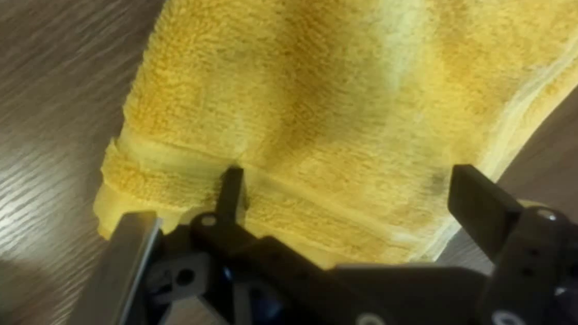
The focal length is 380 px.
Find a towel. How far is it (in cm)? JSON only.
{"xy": [316, 83], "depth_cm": 14.1}
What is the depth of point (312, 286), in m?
0.080
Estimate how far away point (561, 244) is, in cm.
9.5
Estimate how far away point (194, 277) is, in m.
0.102
